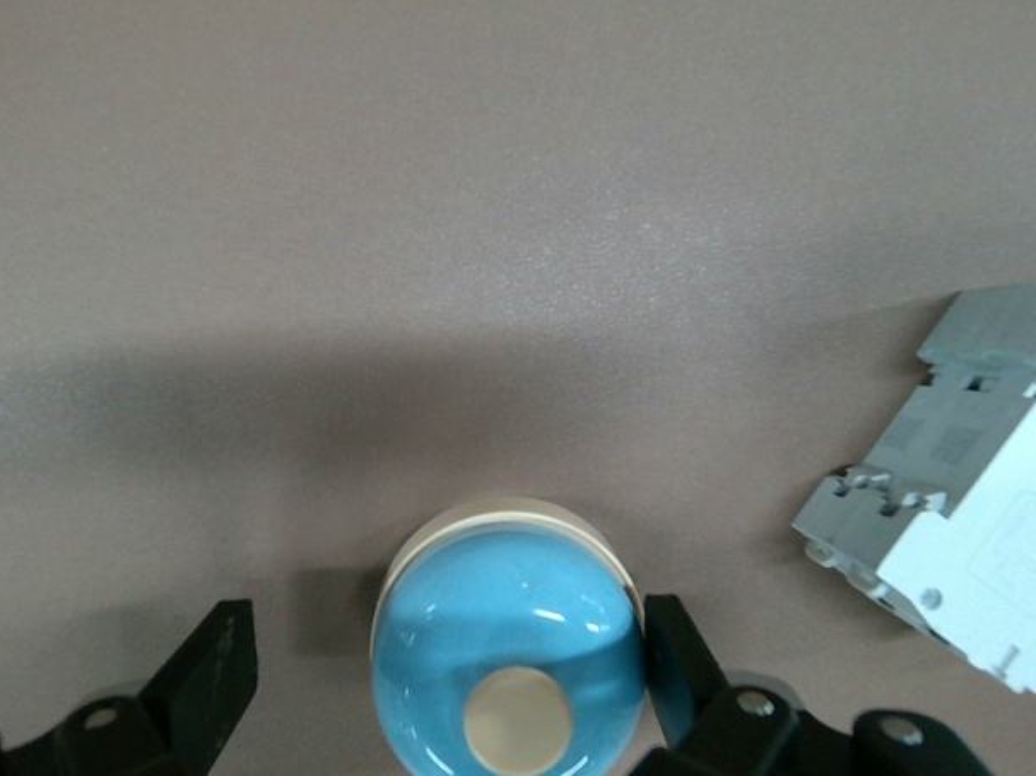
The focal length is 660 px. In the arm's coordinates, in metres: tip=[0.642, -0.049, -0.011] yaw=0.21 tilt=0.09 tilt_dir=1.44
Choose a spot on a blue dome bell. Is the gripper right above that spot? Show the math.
Blue dome bell: pixel (506, 665)
Spot straight below the gripper: (449, 609)
Offset right in the picture ≈ 0.011 m
Offset up in the picture ≈ 0.006 m, ignoring height (the point only appears below the landing spot because of the viewpoint)
Picture right, in the arm's axes = (cos(yaw), sin(yaw)) = (cos(0.21), sin(0.21)) = (0.978, 0.208)
Picture up, in the arm's axes = (-sin(yaw), cos(yaw)) = (-0.208, 0.978)
Move = offset right × picture right + offset up × picture up = 0.011 × (0.978, 0.208) + 0.006 × (-0.208, 0.978) = (0.010, 0.008) m
Target = tip + move = (0.642, -0.049) + (0.010, 0.008) = (0.652, -0.041) m
Length of the move = √(0.010² + 0.008²) = 0.013 m
Lined up (within 0.02 m)? 0.013 < 0.02, so yes
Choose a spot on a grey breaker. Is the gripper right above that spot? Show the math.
Grey breaker: pixel (951, 520)
Spot straight below the gripper: (449, 609)
Offset right in the picture ≈ 0.098 m
Offset up in the picture ≈ 0.030 m
Picture right, in the arm's axes = (cos(yaw), sin(yaw)) = (cos(0.21), sin(0.21)) = (0.978, 0.208)
Picture up, in the arm's axes = (-sin(yaw), cos(yaw)) = (-0.208, 0.978)
Move = offset right × picture right + offset up × picture up = 0.098 × (0.978, 0.208) + 0.030 × (-0.208, 0.978) = (0.090, 0.050) m
Target = tip + move = (0.642, -0.049) + (0.090, 0.050) = (0.732, 0.001) m
Length of the move = √(0.090² + 0.050²) = 0.103 m
Lined up (within 0.02 m)? 0.103 ≥ 0.02, so no
